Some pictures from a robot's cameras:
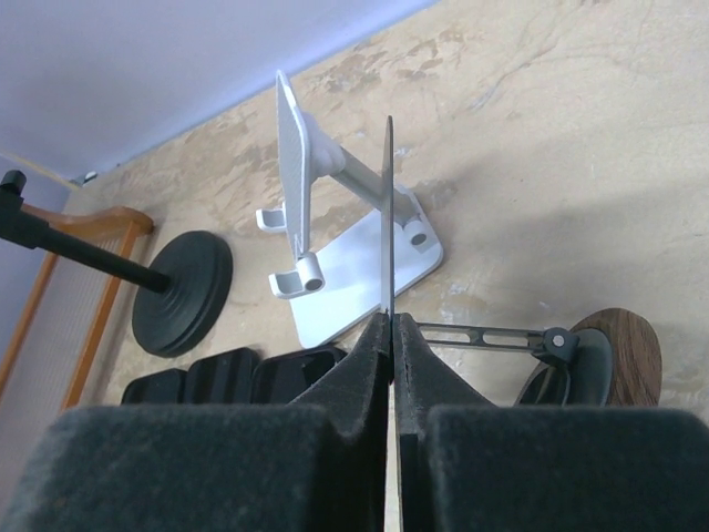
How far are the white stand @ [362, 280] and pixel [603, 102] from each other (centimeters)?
17.2 cm.

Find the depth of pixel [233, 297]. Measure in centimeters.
38.8 cm.

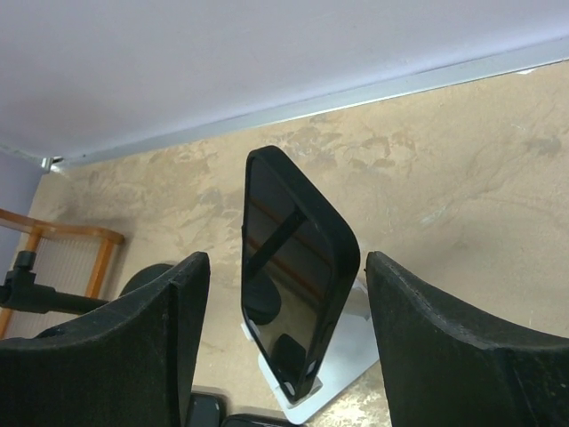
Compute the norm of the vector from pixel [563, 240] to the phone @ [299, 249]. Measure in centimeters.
19.9 cm.

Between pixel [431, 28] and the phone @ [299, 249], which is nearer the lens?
The phone @ [299, 249].

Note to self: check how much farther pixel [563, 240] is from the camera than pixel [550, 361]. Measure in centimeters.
20.6 cm.

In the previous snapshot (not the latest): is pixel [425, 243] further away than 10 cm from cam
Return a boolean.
True

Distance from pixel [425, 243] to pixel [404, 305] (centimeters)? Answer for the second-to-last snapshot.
3.9 cm.

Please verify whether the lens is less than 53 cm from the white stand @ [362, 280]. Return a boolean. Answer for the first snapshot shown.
True

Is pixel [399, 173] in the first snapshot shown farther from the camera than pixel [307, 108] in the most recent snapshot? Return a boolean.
False

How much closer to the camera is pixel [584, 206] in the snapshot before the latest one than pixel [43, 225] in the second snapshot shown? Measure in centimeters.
24.6 cm.

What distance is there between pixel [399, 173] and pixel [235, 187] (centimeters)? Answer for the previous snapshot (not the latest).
18.3 cm.

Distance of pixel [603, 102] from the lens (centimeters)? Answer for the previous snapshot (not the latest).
25.6 cm.

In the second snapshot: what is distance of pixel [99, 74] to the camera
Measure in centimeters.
41.9 cm.

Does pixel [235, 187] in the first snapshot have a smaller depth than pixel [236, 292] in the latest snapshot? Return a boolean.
False

